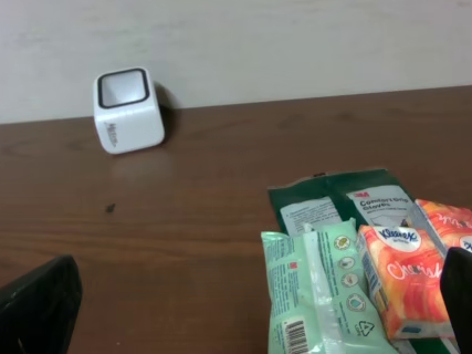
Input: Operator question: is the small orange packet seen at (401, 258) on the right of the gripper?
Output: Yes.
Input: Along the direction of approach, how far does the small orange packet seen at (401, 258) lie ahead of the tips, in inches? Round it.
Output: 5
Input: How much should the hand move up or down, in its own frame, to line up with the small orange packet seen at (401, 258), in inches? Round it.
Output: down: 4
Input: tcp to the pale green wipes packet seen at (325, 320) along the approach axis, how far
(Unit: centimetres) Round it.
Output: 10
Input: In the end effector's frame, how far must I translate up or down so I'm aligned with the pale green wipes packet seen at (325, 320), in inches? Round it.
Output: down: 5
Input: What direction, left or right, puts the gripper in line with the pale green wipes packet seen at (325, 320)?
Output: right
